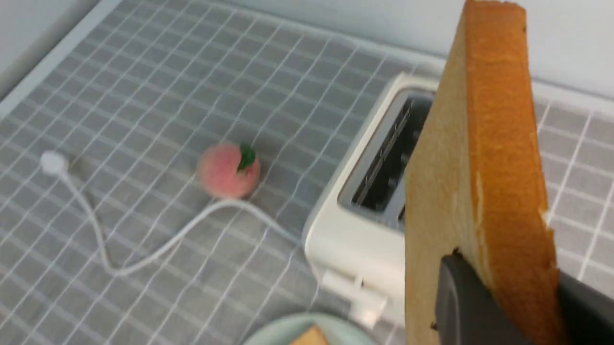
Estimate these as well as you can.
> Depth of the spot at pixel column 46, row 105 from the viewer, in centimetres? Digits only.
74.1
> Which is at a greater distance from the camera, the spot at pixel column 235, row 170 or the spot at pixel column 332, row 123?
spot at pixel column 332, row 123
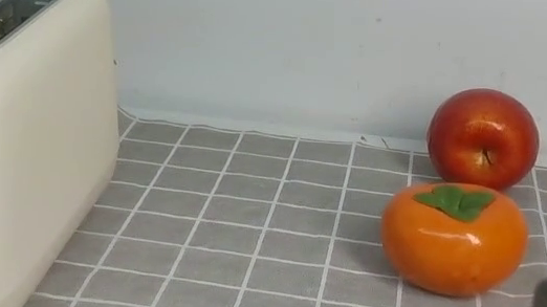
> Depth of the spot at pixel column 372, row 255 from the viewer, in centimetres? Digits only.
65.0
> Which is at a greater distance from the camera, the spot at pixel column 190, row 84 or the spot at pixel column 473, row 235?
spot at pixel column 190, row 84
